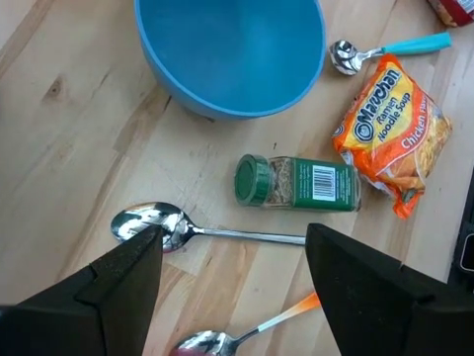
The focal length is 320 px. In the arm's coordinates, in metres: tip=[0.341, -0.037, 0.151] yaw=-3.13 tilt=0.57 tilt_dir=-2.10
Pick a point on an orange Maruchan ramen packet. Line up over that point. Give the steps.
Orange Maruchan ramen packet: at (392, 133)
Where the gripper would land: (157, 229)
Offset right in the image ≈ 0.220 m
Offset up in the image ≈ 0.088 m
Image right, in the arm's axes = (cos(yaw), sin(yaw)) = (cos(-3.13), sin(-3.13)) = (-1.000, -0.012)
Image up, in the arm's axes = (-sin(yaw), cos(yaw)) = (0.012, -1.000)
Move = offset right × image right + offset up × image up = 0.220 × (-1.000, -0.012) + 0.088 × (0.012, -1.000) = (-0.219, -0.091) m
Goal = tip + move = (0.341, -0.037) + (-0.219, -0.091) = (0.122, -0.128) m
Length of the move = √((-0.219)² + (-0.091)²) = 0.237 m
Lined up already (within 0.02 m)? 0.237 ≥ 0.02, so no
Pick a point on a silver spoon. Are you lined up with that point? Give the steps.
Silver spoon: at (163, 214)
Where the gripper would land: (157, 229)
Offset right in the image ≈ 0.004 m
Offset up in the image ≈ 0.012 m
Image right, in the arm's axes = (cos(yaw), sin(yaw)) = (cos(-3.13), sin(-3.13)) = (-1.000, -0.012)
Image up, in the arm's axes = (-sin(yaw), cos(yaw)) = (0.012, -1.000)
Move = offset right × image right + offset up × image up = 0.004 × (-1.000, -0.012) + 0.012 × (0.012, -1.000) = (-0.004, -0.012) m
Goal = tip + move = (0.341, -0.037) + (-0.004, -0.012) = (0.337, -0.049) m
Length of the move = √((-0.004)² + (-0.012)²) = 0.013 m
Lined up (within 0.02 m)? 0.013 < 0.02, so yes
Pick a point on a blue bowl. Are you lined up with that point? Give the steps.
Blue bowl: at (234, 50)
Where the gripper would land: (157, 229)
Offset right in the image ≈ 0.068 m
Offset up in the image ≈ 0.163 m
Image right, in the arm's axes = (cos(yaw), sin(yaw)) = (cos(-3.13), sin(-3.13)) = (-1.000, -0.012)
Image up, in the arm's axes = (-sin(yaw), cos(yaw)) = (0.012, -1.000)
Move = offset right × image right + offset up × image up = 0.068 × (-1.000, -0.012) + 0.163 × (0.012, -1.000) = (-0.066, -0.164) m
Goal = tip + move = (0.341, -0.037) + (-0.066, -0.164) = (0.275, -0.201) m
Length of the move = √((-0.066)² + (-0.164)²) = 0.177 m
Lined up (within 0.02 m)? 0.177 ≥ 0.02, so no
